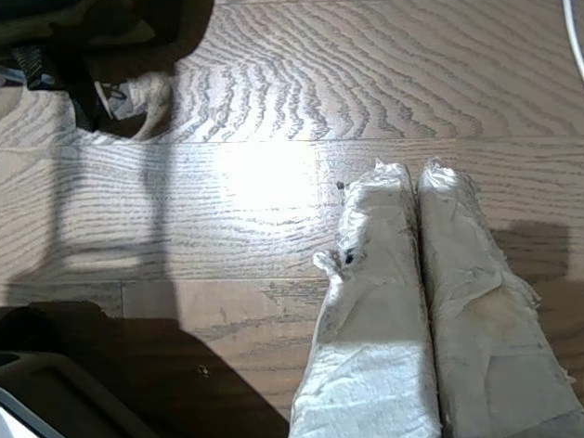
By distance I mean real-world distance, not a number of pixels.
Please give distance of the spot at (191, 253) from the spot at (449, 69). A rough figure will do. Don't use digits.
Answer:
Three hundred three millimetres.
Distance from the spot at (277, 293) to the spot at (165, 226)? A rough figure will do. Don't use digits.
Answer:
One hundred twenty-six millimetres.
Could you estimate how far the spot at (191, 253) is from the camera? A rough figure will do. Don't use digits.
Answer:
Five hundred ninety-six millimetres.
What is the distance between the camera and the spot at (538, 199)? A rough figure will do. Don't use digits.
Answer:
Five hundred forty-six millimetres.
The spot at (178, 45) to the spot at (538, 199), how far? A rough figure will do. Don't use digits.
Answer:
Three hundred seventy-three millimetres.
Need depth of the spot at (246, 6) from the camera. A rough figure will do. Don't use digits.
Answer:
Five hundred seventy-nine millimetres.
